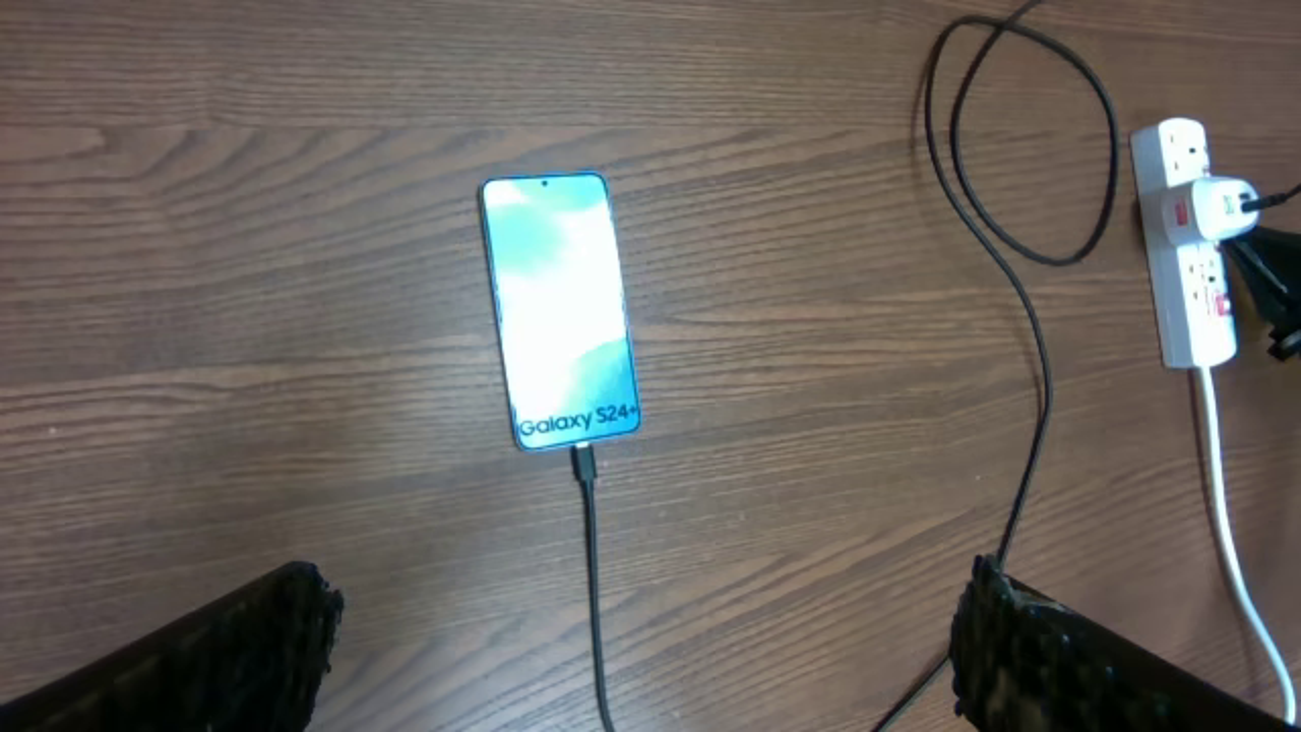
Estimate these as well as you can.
The phone less wide than 3.2 centimetres? Write 1 for yes and 0 for no. Answer: 0
Estimate the distance from the camera to the phone. (Unit: centimeters) Reply in plain English. Answer: Estimated at 38 centimetres.
Estimate how far from the lens the socket is. (Unit: centimeters) Reply in plain English. Answer: About 54 centimetres.
Work out how long the phone is. (Unit: centimeters) Reply in plain English. Answer: Somewhere around 16 centimetres.
